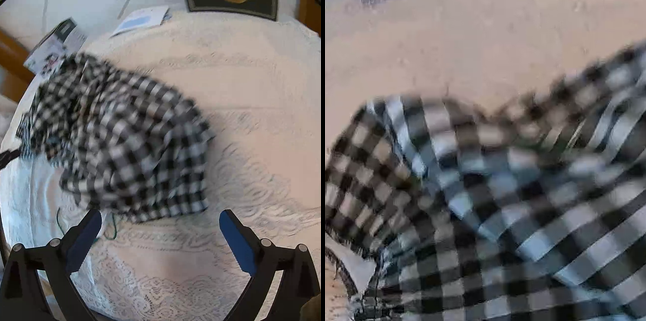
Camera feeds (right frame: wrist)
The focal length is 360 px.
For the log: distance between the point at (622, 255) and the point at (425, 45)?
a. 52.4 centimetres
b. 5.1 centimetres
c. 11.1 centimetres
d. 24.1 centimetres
d
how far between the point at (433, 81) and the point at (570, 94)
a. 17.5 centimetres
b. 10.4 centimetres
b
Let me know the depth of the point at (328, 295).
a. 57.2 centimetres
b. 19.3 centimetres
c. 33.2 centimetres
b
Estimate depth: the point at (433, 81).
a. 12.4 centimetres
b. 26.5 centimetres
b
